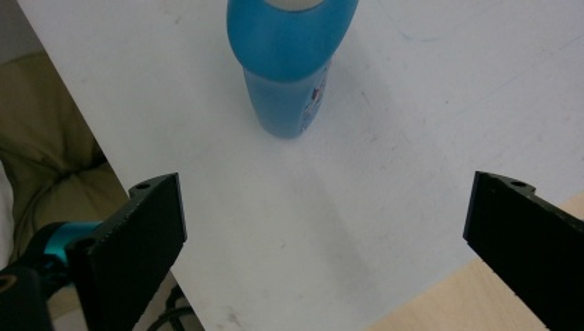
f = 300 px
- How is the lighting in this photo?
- The light is soft and rather dim, with only faint shadows on the white surface.
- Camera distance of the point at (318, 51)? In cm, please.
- about 12.6 centimetres
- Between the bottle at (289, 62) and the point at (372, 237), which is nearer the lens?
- the bottle at (289, 62)
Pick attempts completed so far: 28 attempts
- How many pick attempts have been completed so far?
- 28 attempts
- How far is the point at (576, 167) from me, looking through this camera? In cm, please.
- about 28.0 centimetres
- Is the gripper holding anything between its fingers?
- No, it's empty.
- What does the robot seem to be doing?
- It seems to be reaching toward a blue object on the white surface, perhaps to pick it up.
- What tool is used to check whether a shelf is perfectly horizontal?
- A spirit level
